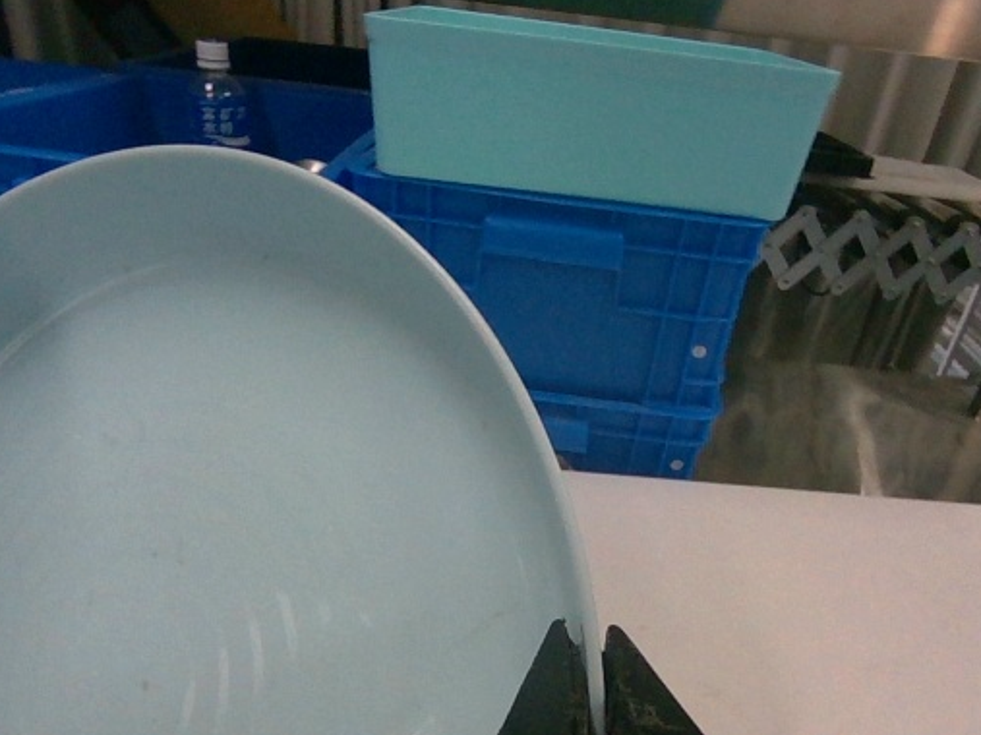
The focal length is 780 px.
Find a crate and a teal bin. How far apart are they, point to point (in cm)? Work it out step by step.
Crate: at (608, 300), depth ≈ 60.7 cm
Teal bin: at (488, 101), depth ≈ 52.9 cm
Offset across the image ≈ 15.1 cm
Depth offset = 60.7 - 52.9 = 7.8 cm
Total distance = sqrt(offset across the image^2 + depth offset^2) = sqrt(15.1^2 + 7.8^2) = 17.0 cm
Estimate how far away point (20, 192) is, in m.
0.132
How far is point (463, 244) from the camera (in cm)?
59.2
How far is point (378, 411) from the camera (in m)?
0.125
